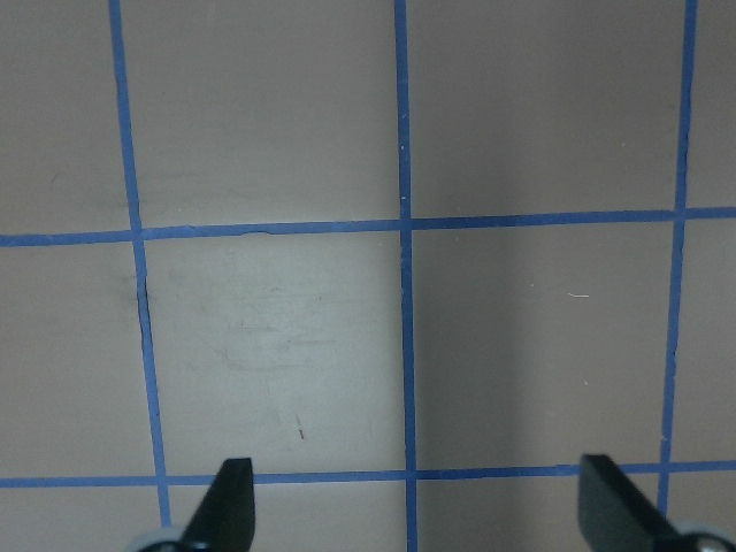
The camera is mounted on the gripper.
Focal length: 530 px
what depth is pixel (x=253, y=17) at
Use cm.
=> 44.7
Quick one: depth of pixel (x=155, y=329)? Use cm.
=> 49.0
From the camera, how far is pixel (x=552, y=390)? Use cm.
=> 49.2
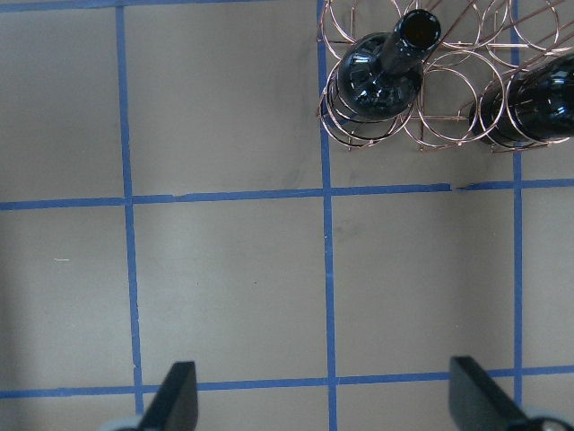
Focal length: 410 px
what depth is pixel (x=501, y=73) at
Use cm.
=> 50.7
Quick one: depth of pixel (x=192, y=162)? Use cm.
=> 50.7
From the camera, how far is pixel (x=91, y=386)? Use cm.
=> 52.1
